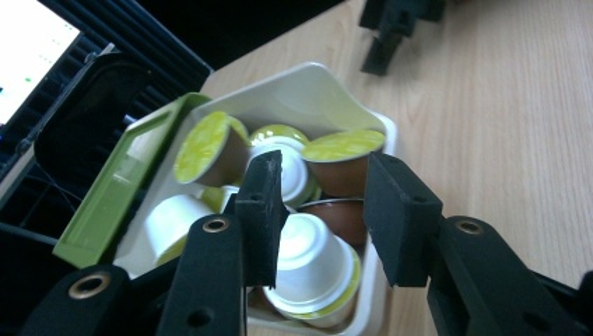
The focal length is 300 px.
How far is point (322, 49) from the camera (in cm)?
39.4
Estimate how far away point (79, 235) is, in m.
0.254
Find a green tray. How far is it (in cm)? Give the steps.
Pixel: (87, 240)
Edge pixels: (70, 262), (178, 99)
Apparent size = sqrt((178 - 70)^2 + (262 - 99)^2) = 196 px
Real size ≈ 14.3 cm
Distance from the camera = focal length * real size / apparent size = 300 * 14.3 / 196 = 21.9 cm
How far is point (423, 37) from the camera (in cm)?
28.6
